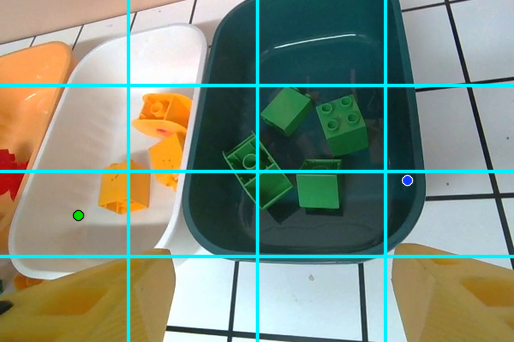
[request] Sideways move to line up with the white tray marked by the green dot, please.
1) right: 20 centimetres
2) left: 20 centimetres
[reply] 2
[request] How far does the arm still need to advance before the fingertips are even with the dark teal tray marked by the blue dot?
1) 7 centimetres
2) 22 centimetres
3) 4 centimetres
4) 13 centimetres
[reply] 4
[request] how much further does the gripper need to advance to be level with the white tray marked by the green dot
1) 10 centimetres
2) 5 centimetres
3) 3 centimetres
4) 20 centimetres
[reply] 4
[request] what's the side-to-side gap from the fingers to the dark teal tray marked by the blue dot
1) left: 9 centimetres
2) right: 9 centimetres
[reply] 2
